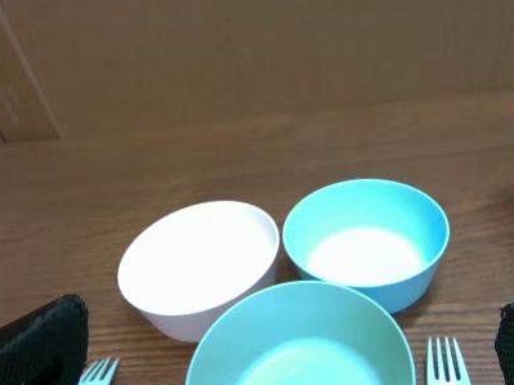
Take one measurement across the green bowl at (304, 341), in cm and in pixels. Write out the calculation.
True span ≈ 11.4 cm
Opposite edges: (201, 339), (406, 339)
Span in the image = 406 - 201 = 205 px
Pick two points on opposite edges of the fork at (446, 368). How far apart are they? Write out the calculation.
True span ≈ 2.2 cm
Opposite edges: (427, 368), (465, 368)
Span in the image = 465 - 427 = 38 px
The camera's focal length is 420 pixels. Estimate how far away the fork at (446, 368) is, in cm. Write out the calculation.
Distance from the camera = focal length · true span / span in the image = 420 · 2.2 / 38 = 24.3 cm
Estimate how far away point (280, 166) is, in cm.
49.0
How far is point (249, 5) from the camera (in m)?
0.54
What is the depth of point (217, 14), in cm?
54.5
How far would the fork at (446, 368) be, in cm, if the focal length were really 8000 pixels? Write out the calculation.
Distance from the camera = focal length · true span / span in the image = 8000 · 2.2 / 38 = 463.2 cm
